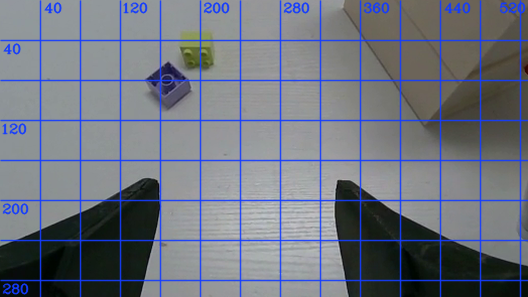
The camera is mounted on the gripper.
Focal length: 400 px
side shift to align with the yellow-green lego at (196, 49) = 0.06 m left
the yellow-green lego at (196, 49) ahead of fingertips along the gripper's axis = 0.25 m
